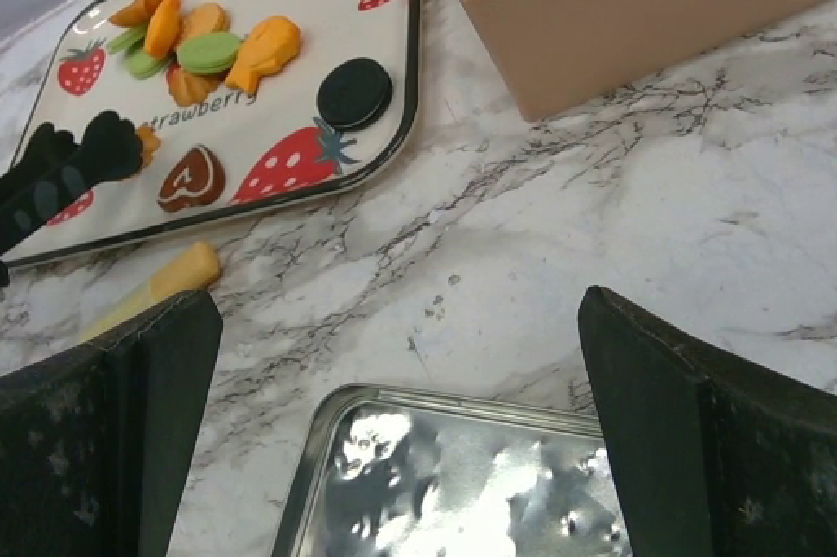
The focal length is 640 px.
Ignoring the half of the frame that the cookies is missing from, which half remains to look at, left or right?
A: right
B: left
Answer: B
If the arm reached for the image centre instead of the cookies, which way would it be off from the cookies, right or left?
A: right
B: left
Answer: A
